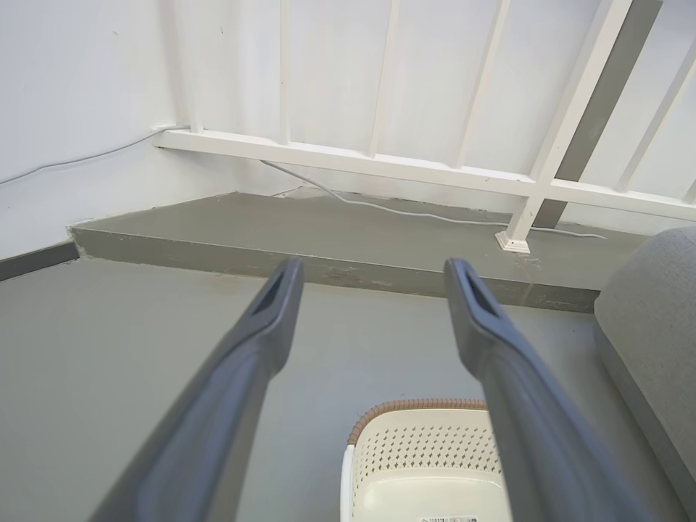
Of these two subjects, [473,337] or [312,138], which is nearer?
[473,337]

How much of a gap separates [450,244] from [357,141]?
0.401 metres

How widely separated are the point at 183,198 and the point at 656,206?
3.775 feet

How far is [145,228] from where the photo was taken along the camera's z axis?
78.6 cm

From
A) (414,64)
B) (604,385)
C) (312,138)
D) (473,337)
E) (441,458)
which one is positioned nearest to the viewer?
(473,337)

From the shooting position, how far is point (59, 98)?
61.3 cm

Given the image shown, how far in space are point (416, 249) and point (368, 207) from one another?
8.29 inches

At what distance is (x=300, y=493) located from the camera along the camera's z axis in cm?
48.2

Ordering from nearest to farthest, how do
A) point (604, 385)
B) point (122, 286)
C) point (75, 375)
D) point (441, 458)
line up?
point (441, 458) → point (75, 375) → point (604, 385) → point (122, 286)

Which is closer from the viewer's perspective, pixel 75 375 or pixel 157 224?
pixel 75 375

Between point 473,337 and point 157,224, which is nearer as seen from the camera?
point 473,337

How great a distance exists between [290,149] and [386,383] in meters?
0.516

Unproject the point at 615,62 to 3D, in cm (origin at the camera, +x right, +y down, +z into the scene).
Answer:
(63.9, -47.5, 78.2)

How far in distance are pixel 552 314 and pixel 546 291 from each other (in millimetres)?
66

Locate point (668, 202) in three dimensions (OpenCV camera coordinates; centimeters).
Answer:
(77.0, -14.0, 79.2)

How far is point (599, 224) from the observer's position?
105.6 centimetres

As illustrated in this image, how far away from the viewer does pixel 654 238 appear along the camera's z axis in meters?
0.576

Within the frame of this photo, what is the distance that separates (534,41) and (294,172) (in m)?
0.693

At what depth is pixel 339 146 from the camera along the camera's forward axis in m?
1.013

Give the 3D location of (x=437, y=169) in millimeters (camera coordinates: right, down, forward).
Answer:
(199, -205, 772)

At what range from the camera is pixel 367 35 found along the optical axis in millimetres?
838

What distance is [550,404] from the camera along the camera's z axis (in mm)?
61

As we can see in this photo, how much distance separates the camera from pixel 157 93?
2.330 feet
